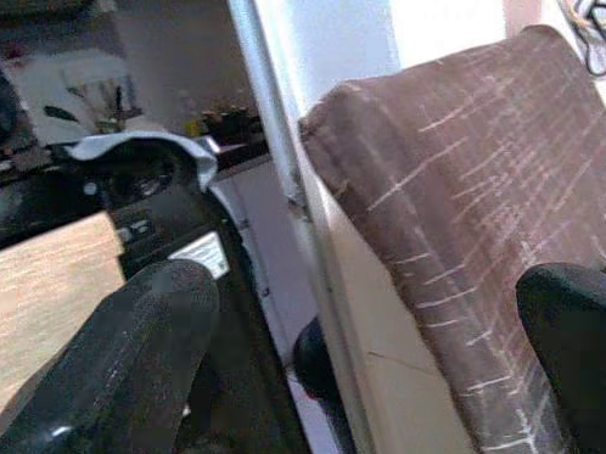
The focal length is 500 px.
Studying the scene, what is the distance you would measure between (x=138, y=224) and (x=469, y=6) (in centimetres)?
36.3

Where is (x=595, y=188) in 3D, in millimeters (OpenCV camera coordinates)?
(260, -34, 420)

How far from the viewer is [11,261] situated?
0.373 m

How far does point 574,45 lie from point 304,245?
1.433 ft

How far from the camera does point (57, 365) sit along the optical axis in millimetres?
63

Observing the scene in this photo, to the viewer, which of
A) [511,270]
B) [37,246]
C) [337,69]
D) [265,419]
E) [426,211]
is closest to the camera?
[426,211]

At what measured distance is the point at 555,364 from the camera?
0.286ft

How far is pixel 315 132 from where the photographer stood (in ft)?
0.981

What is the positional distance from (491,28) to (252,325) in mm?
397

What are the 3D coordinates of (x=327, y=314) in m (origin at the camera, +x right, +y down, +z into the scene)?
(0.030, 0.108, 0.591)

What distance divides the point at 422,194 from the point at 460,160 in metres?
0.059

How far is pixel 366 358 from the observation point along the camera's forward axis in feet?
1.928

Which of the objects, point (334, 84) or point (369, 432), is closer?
point (334, 84)

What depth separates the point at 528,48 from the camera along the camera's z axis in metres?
0.433

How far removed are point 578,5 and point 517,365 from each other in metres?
0.515

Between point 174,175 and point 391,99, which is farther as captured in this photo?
point 174,175

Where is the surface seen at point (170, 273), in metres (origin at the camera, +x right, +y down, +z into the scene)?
(-0.023, 0.008, 0.085)

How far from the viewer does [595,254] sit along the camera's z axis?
39.9cm

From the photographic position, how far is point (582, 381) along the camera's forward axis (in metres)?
0.078

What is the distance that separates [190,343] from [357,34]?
1.241 ft

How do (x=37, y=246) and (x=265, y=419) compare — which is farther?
(x=265, y=419)

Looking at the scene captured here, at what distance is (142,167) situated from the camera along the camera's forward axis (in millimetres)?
531

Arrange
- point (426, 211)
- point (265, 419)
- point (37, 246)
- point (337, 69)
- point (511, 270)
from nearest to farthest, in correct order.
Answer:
point (426, 211), point (511, 270), point (37, 246), point (337, 69), point (265, 419)
